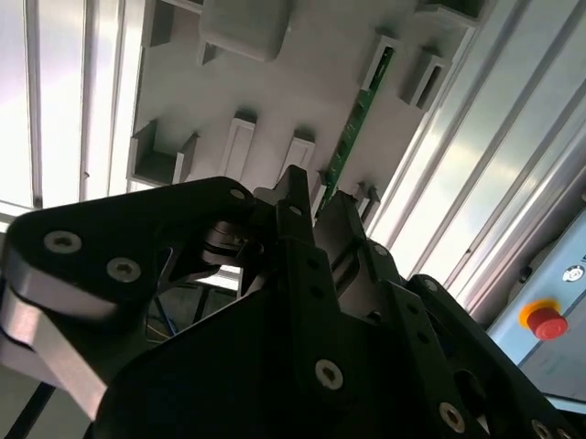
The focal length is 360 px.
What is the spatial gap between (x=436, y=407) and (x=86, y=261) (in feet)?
0.24

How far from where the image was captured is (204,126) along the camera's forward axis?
0.28 meters

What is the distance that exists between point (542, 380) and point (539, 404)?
1.302ft

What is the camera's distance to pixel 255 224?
121 mm

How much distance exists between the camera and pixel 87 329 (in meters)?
0.07

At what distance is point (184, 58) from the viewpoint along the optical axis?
0.26 metres

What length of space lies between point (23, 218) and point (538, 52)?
0.32 metres

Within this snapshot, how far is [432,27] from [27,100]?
1.006 feet

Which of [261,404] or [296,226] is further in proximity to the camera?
[296,226]

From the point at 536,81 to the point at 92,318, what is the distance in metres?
0.32

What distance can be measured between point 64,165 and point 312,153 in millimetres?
211

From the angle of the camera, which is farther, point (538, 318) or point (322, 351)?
point (538, 318)

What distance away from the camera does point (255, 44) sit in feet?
0.42

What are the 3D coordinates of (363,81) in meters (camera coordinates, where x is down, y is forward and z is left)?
(-0.092, 0.247, -0.049)

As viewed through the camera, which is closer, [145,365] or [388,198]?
[145,365]

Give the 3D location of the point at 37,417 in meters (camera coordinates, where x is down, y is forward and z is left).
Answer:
(0.583, 1.041, 0.738)

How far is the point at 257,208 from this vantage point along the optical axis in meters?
0.12

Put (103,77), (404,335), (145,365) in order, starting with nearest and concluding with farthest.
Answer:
(145,365), (404,335), (103,77)

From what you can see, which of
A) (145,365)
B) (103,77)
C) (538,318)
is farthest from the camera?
(538,318)

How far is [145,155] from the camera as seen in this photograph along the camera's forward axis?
0.900 feet

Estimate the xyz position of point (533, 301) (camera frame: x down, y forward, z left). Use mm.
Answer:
(77, 326, -220)

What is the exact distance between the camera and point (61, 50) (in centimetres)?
26.1

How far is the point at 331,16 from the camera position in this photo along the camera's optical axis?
243 millimetres
